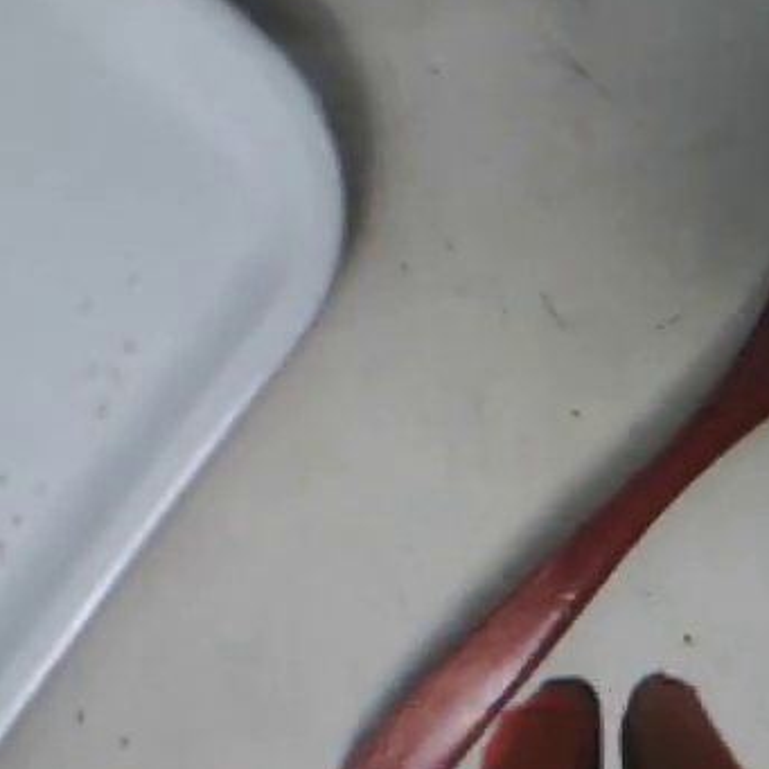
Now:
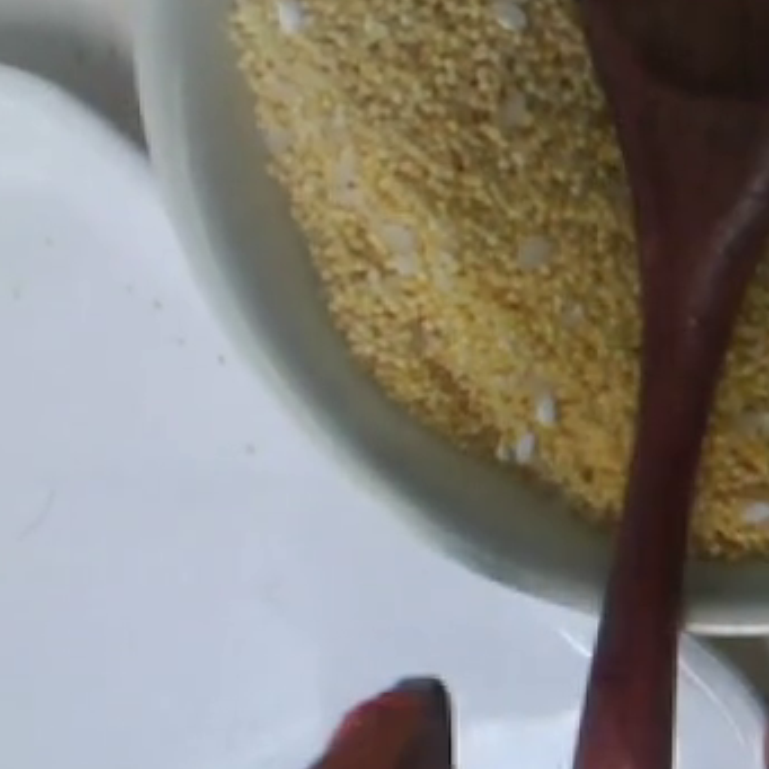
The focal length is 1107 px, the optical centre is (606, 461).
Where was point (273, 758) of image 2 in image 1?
out of view
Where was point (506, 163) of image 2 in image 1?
out of view
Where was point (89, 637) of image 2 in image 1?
out of view
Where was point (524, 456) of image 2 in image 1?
out of view
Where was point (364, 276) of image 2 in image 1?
out of view
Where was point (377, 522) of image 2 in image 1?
out of view
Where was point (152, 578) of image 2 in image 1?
out of view
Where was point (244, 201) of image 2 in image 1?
out of view
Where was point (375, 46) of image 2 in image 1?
out of view
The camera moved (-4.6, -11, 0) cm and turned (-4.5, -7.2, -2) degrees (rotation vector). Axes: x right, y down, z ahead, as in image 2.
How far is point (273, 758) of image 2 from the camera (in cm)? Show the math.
Match in image 1: out of view, so can't triangulate
Depth ≈ 20.3 cm
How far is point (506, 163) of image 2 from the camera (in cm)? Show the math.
Match in image 1: out of view, so can't triangulate
Depth ≈ 12.8 cm
